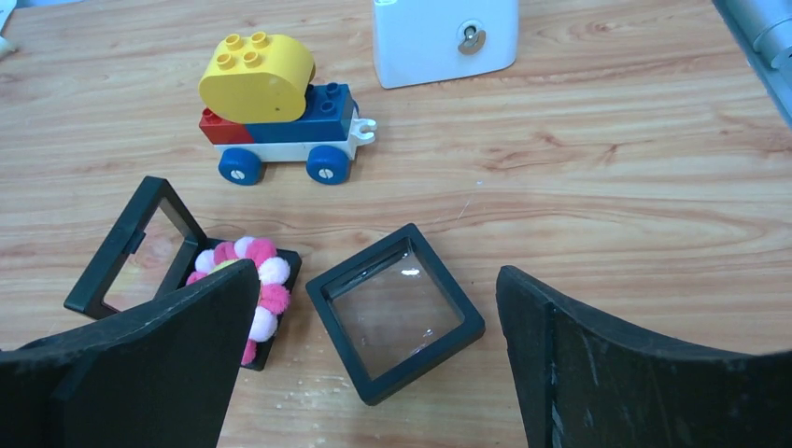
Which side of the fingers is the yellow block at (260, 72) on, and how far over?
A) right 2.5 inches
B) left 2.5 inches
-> B
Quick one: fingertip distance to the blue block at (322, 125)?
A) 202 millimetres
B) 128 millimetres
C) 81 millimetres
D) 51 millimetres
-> B
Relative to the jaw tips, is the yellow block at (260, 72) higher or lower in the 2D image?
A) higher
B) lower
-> A
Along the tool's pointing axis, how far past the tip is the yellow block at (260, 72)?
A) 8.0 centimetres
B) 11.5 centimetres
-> B
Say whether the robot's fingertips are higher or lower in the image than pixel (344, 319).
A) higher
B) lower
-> A
